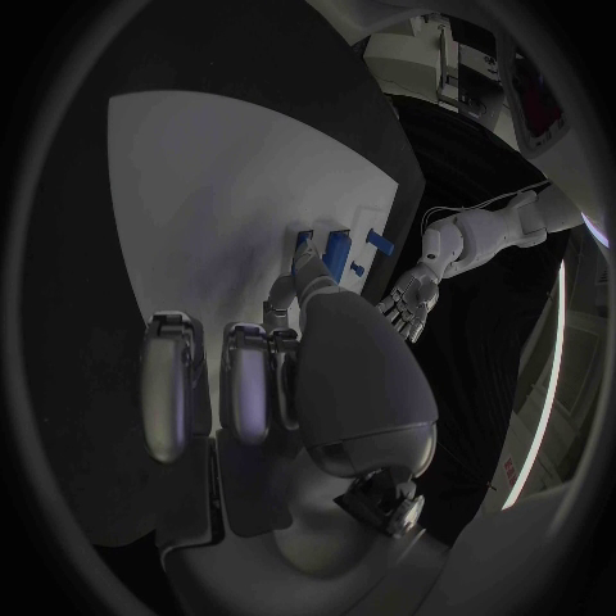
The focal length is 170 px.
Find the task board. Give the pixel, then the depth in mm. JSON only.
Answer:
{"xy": [220, 179], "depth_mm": 93}

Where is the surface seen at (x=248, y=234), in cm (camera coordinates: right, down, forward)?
(-4.4, -4.7, 13.0)

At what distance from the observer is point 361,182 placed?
0.214 metres

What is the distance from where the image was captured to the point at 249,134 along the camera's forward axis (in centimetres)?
9.1

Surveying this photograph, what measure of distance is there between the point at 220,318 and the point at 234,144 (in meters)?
0.114

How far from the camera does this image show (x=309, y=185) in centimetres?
15.3

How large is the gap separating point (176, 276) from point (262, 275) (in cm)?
8.0

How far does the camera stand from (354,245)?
0.275 m

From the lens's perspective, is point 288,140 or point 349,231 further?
point 349,231

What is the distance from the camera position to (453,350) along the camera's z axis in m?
0.741

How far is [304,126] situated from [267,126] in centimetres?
3.8

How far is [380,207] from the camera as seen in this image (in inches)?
11.73

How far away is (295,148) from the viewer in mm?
122

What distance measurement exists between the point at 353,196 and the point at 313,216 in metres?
0.080

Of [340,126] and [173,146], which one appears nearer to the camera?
[173,146]

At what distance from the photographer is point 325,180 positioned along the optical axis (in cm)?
16.4

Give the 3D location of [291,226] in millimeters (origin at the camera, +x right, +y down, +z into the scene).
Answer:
(-11, -63, 161)

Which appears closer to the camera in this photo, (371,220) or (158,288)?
(158,288)
